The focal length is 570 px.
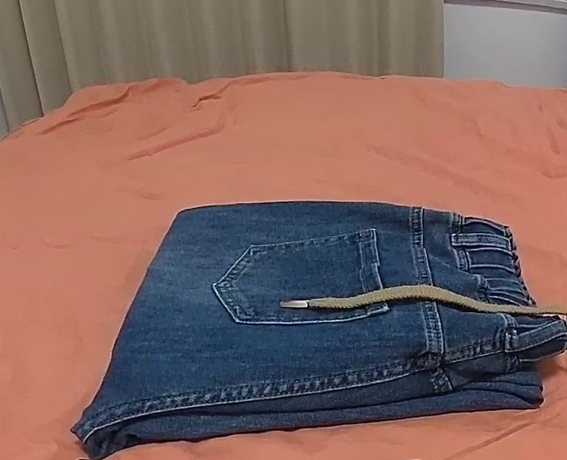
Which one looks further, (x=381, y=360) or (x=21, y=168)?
(x=21, y=168)

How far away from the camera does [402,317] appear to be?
38.7 cm

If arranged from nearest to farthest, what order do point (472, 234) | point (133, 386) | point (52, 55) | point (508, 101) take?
point (133, 386) < point (472, 234) < point (508, 101) < point (52, 55)

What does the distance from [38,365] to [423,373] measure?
0.29 meters

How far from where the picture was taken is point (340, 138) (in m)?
0.82

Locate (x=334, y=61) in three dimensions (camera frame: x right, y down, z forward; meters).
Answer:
(0.149, -0.498, 1.616)

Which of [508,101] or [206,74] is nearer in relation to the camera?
[508,101]

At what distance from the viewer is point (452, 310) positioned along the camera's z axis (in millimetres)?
390

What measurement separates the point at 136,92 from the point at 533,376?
3.203 ft

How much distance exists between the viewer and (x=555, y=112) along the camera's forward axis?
94.6 cm

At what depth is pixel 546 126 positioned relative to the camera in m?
0.88

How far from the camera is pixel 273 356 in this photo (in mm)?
374

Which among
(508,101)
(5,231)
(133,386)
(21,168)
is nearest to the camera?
(133,386)

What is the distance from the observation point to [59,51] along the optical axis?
1.62 meters

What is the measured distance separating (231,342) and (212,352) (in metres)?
0.02

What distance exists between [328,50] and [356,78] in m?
0.52

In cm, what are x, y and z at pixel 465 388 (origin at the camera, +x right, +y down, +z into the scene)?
(12.8, 10.6, 37.1)

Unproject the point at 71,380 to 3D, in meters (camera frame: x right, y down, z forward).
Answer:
(-0.160, 0.110, 0.396)

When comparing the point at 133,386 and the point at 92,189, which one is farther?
the point at 92,189

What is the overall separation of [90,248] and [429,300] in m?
0.35

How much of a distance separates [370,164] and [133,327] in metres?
0.43

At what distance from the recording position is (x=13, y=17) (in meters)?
1.54

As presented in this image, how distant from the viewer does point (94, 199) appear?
2.213 feet
